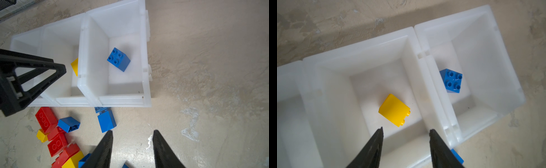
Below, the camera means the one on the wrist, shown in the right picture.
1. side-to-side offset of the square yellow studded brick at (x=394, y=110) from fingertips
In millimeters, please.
Best guess: 18 mm to the left.
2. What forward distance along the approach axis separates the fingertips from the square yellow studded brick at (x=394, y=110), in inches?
Approx. 1.9 in.
